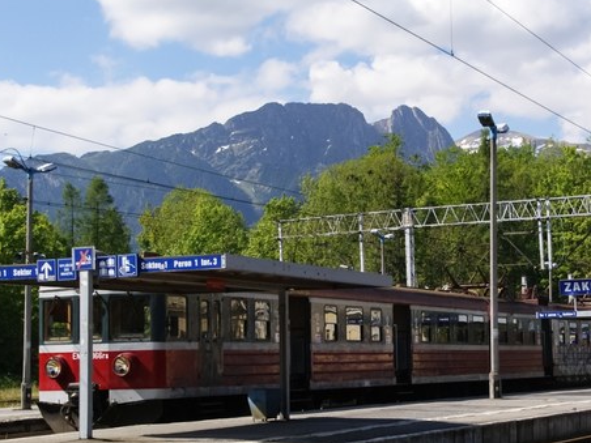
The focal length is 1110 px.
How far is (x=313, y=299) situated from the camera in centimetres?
2576

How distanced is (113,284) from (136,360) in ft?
5.42

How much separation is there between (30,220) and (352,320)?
1360cm

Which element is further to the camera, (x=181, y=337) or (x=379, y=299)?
(x=379, y=299)

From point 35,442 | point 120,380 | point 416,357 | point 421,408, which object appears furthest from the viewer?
point 416,357

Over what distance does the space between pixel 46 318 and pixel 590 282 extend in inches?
730

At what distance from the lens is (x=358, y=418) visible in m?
21.5

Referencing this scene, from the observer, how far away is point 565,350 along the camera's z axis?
40319mm

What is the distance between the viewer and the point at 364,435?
17629 millimetres

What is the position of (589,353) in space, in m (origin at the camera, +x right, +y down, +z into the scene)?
(11.25, 5.06, 42.34)

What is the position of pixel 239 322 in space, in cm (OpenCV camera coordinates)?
(-114, 206, 2283)

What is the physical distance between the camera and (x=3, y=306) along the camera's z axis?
5318cm

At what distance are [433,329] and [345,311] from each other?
5.02 m

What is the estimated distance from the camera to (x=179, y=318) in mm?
21083

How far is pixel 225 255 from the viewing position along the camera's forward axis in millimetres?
16224

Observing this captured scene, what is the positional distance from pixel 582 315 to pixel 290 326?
13.9 m

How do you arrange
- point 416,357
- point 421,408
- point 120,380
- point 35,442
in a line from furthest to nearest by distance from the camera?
point 416,357 → point 421,408 → point 120,380 → point 35,442

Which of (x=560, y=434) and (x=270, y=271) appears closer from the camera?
(x=270, y=271)

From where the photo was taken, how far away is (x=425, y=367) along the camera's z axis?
30743 mm

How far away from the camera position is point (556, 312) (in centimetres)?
3689

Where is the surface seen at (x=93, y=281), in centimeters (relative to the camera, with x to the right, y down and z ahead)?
(-312, 93, 1733)

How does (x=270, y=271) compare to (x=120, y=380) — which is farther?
(x=120, y=380)

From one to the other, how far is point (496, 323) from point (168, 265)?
15.1 m
